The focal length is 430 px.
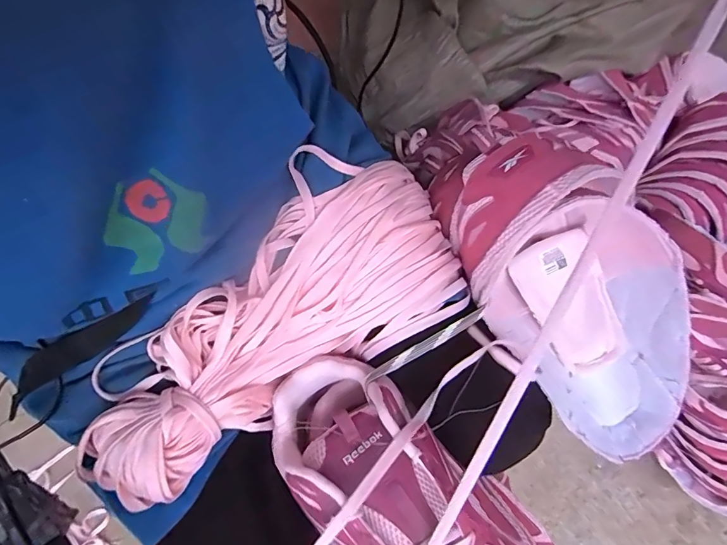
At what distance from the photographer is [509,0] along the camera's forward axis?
669 mm

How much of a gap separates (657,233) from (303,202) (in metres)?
0.28

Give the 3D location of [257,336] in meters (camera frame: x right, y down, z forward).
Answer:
(-0.085, 0.051, 0.345)

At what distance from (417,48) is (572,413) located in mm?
557

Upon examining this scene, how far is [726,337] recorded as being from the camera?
0.54 metres

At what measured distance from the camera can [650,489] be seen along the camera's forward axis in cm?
73.0

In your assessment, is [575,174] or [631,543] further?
[631,543]

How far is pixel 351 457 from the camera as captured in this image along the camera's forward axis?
0.31 metres

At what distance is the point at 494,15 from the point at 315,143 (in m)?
0.48

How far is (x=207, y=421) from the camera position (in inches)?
12.37

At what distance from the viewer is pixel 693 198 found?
2.030ft

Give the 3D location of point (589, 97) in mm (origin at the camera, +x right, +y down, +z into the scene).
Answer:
(358, -278, 685)

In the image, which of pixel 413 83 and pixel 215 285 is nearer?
pixel 215 285

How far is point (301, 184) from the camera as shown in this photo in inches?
13.74

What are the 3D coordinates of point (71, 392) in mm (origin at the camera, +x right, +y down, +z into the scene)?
(-227, 93, 335)

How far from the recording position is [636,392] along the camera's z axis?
0.40m

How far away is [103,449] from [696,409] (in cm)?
68.7

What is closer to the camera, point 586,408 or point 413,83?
point 586,408

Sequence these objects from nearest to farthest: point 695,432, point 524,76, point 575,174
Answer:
point 575,174
point 695,432
point 524,76

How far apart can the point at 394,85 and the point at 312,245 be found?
0.44 m

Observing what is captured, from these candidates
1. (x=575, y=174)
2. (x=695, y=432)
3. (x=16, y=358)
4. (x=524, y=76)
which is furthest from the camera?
(x=524, y=76)

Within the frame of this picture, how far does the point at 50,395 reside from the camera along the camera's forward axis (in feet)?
1.14

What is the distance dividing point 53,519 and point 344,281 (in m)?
0.26
